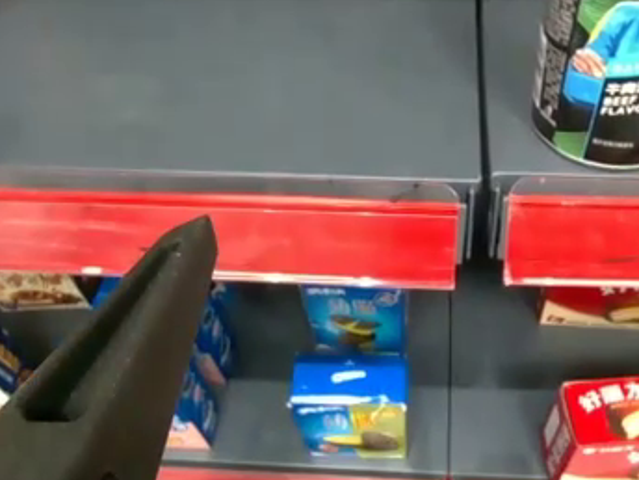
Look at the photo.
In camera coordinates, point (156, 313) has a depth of 0.10 meters.
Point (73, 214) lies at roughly 0.29 meters from the camera.
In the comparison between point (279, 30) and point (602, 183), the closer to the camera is point (602, 183).
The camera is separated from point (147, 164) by 0.29 meters.
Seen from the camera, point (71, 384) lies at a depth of 0.09 meters.
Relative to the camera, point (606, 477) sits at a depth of 0.51 meters.
